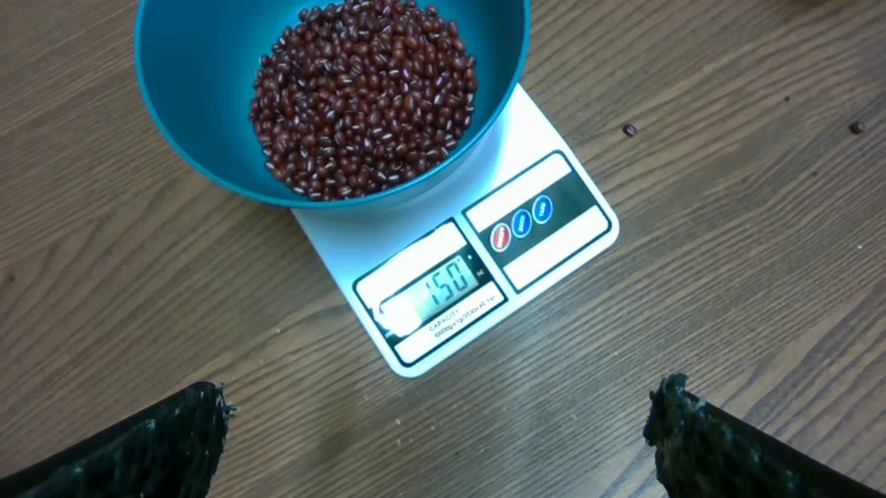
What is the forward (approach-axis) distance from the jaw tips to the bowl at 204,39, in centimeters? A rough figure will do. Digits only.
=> 17
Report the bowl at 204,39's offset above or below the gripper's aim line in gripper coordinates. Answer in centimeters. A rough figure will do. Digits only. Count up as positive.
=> 7
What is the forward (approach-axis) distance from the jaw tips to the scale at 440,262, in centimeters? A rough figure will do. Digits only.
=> 15
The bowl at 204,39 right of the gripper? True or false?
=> false
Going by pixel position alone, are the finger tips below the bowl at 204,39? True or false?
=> true
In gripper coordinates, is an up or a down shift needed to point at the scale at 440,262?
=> down
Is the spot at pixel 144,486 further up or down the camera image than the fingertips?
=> down
